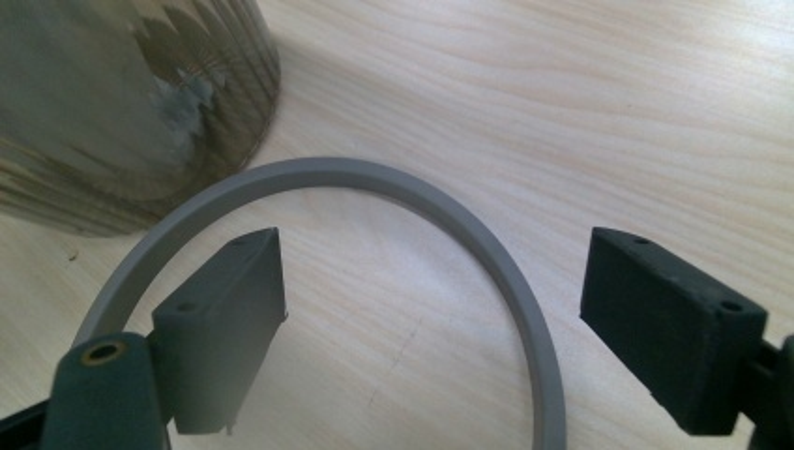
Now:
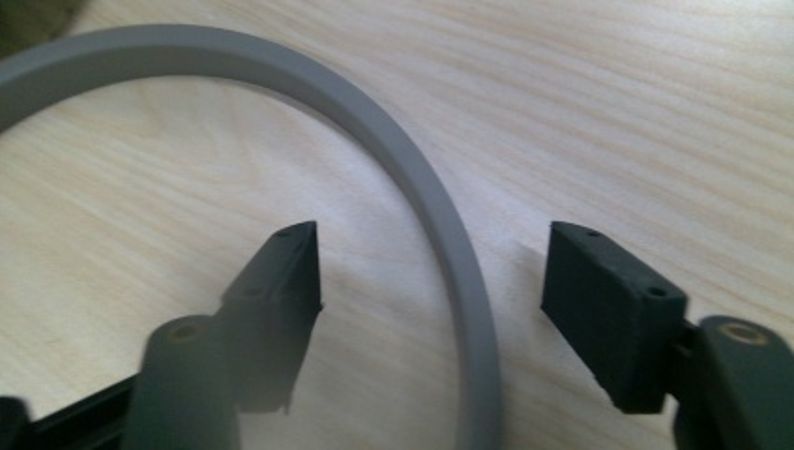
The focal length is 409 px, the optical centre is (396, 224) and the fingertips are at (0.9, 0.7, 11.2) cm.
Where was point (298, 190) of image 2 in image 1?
[417, 270]
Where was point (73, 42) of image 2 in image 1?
[251, 173]
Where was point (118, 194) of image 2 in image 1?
[292, 267]
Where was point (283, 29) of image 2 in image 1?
[404, 157]
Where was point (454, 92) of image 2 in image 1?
[526, 206]
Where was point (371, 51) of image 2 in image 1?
[466, 174]
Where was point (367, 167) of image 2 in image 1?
[465, 256]
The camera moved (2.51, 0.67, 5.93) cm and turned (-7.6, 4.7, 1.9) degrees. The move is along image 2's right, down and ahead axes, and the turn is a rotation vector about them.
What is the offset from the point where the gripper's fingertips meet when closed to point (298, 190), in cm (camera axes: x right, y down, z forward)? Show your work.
Same point in image 1: (417, 270)
Lens distortion: small
Without the rotation = (417, 270) rotated by (7.6, -4.7, -1.9) degrees = (384, 215)
Parallax in x = 384 - 298 = 86 px
Pixels from centre = 384 - 396 = -12 px
Depth = (focal length × move right - pixels from centre × move ahead) / parallax = (409 × 2.51 - (-12) × 5.93) / 86 = (1026.59 - (-71.16)) / 86 = 1097.75 / 86 = 12.8 cm
Right of the camera = (x - centre x) × depth / focal length = (298 - 396) × 12.8 / 409 = -3.1 cm
Down from the camera = (y - centre y) × depth / focal length = (190 - 224) × 12.8 / 409 = -1.1 cm
Offset = (right, down, depth) - fingertips = (-3.1, -1.1, 12.8) - (0.9, 0.7, 11.2) = (-4.0, -1.8, 1.6) cm
Between the fingers? no
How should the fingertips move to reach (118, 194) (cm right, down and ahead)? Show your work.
Same point in image 1: (292, 267)
Lens distortion: small
Without the rotation = (292, 267) rotated by (7.6, -4.7, -1.9) degrees = (257, 217)
Parallax in x = 257 - 118 = 139 px
Pixels from centre = 257 - 396 = -139 px
Depth = (focal length × move right - pixels from centre × move ahead) / parallax = (409 × 2.51 - (-139) × 5.93) / 139 = (1026.59 - (-824.27)) / 139 = 1850.86 / 139 = 13.3 cm
Right of the camera = (x - centre x) × depth / focal length = (118 - 396) × 13.3 / 409 = -9.0 cm
Down from the camera = (y - centre y) × depth / focal length = (194 - 224) × 13.3 / 409 = -1.0 cm
Offset = (right, down, depth) - fingertips = (-9.0, -1.0, 13.3) - (0.9, 0.7, 11.2) = (-9.9, -1.7, 2.1) cm
Between the fingers? no
